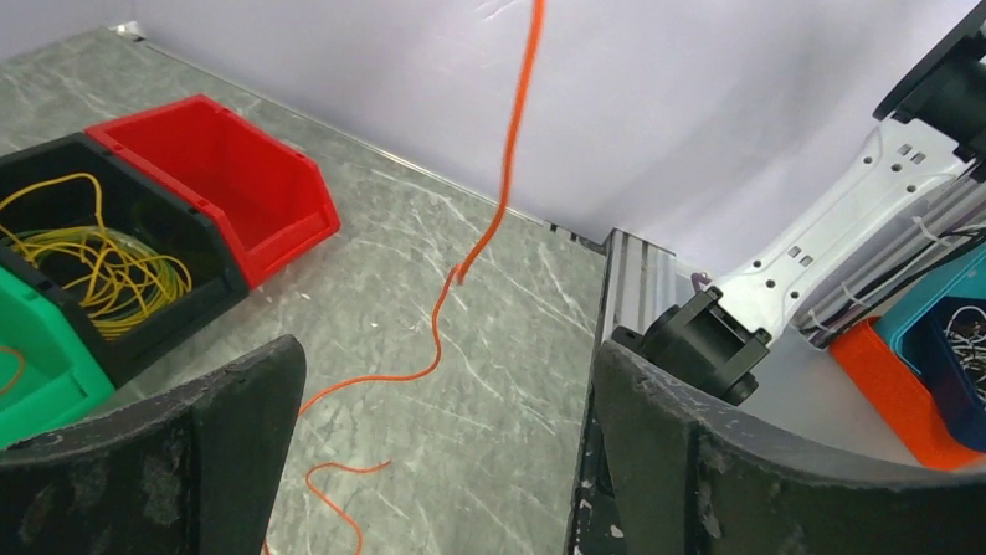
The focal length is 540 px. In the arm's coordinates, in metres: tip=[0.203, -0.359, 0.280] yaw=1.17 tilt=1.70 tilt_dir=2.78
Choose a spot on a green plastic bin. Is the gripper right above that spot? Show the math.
Green plastic bin: at (8, 315)
Going straight down, the gripper lands: below the picture
Offset right in the picture ≈ -0.239 m
Offset up in the picture ≈ 0.134 m
Picture right, in the arm's axes = (cos(yaw), sin(yaw)) = (cos(1.17), sin(1.17)) = (0.390, 0.921)
Picture up, in the arm's axes = (-sin(yaw), cos(yaw)) = (-0.921, 0.390)
Move = offset right × picture right + offset up × picture up = -0.239 × (0.390, 0.921) + 0.134 × (-0.921, 0.390) = (-0.217, -0.168) m
New position = tip + move = (0.203, -0.359) + (-0.217, -0.168) = (-0.014, -0.527) m
Distance to move = √((-0.217)² + (-0.168)²) = 0.274 m
Lined up (within 0.02 m)? 0.274 ≥ 0.02, so no
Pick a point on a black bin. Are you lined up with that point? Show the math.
Black bin: at (143, 210)
Going straight down, the gripper lands: below the picture
Offset right in the picture ≈ -0.208 m
Offset up in the picture ≈ 0.255 m
Picture right, in the arm's axes = (cos(yaw), sin(yaw)) = (cos(1.17), sin(1.17)) = (0.390, 0.921)
Picture up, in the arm's axes = (-sin(yaw), cos(yaw)) = (-0.921, 0.390)
Move = offset right × picture right + offset up × picture up = -0.208 × (0.390, 0.921) + 0.255 × (-0.921, 0.390) = (-0.316, -0.092) m
New position = tip + move = (0.203, -0.359) + (-0.316, -0.092) = (-0.113, -0.451) m
Distance to move = √((-0.316)² + (-0.092)²) = 0.329 m
Lined up (within 0.02 m)? 0.329 ≥ 0.02, so no
